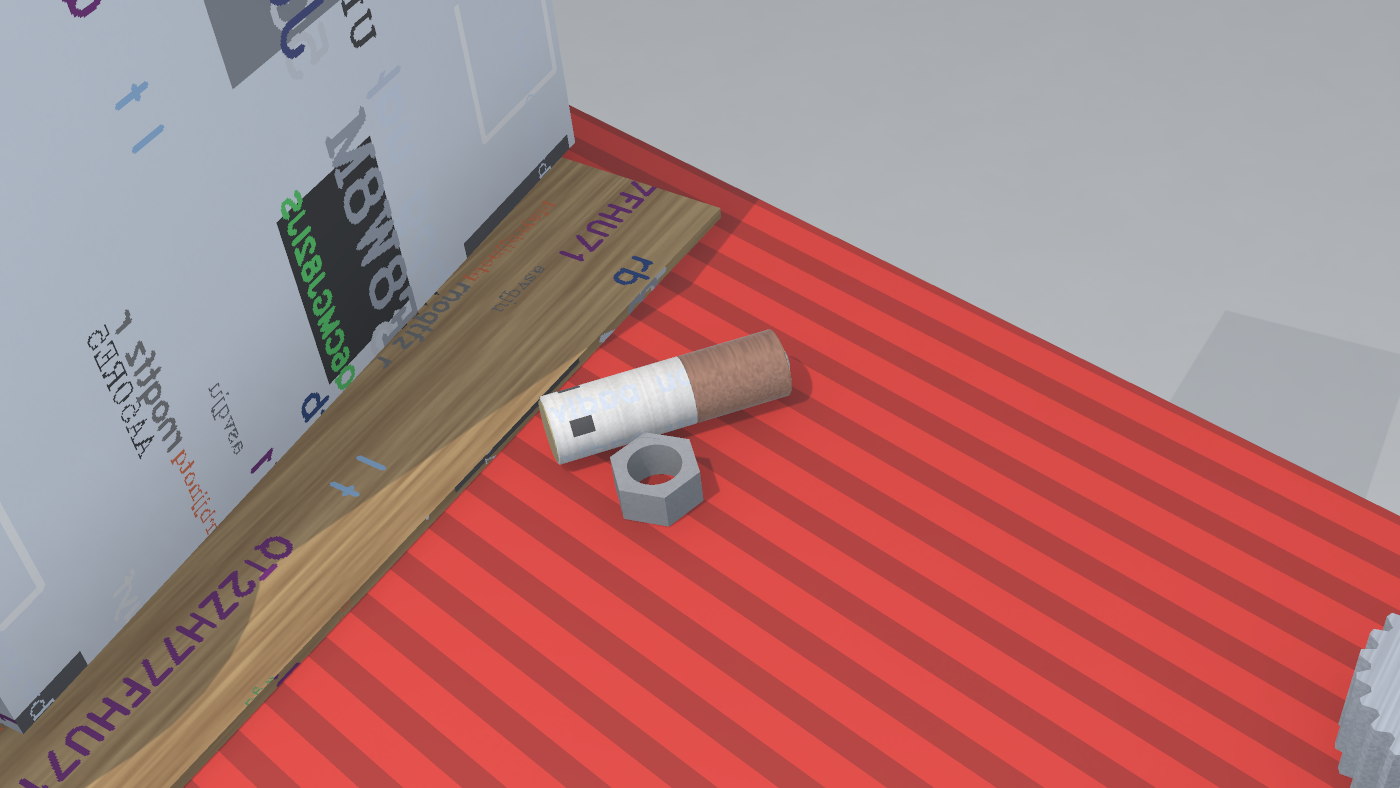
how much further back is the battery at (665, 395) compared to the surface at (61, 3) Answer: 7.3 centimetres
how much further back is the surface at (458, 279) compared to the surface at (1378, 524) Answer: 7.0 centimetres
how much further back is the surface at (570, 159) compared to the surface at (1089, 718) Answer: 13.0 centimetres
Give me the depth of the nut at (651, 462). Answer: 33.5 centimetres
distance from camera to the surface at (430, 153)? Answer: 36.3 centimetres
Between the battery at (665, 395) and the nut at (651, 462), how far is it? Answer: 1.4 centimetres
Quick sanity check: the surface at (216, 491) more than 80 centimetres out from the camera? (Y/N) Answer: N
